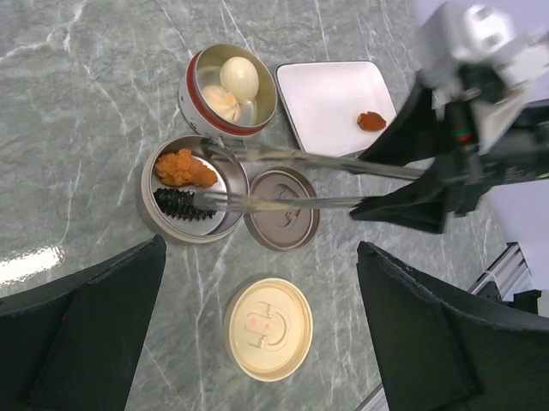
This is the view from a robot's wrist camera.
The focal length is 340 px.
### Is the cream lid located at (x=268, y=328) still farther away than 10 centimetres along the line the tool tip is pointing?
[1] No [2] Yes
[1]

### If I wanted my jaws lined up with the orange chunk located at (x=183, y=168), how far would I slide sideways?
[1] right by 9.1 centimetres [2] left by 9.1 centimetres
[2]

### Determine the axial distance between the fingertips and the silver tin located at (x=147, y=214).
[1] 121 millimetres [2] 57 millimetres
[1]

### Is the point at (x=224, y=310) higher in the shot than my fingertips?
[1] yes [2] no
[2]

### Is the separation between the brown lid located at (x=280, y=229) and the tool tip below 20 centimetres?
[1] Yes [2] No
[2]

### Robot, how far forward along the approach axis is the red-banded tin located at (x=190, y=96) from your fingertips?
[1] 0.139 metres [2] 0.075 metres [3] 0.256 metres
[3]

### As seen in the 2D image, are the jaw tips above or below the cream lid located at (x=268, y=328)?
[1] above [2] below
[1]

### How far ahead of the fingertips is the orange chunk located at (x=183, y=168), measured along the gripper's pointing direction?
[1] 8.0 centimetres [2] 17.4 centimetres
[2]

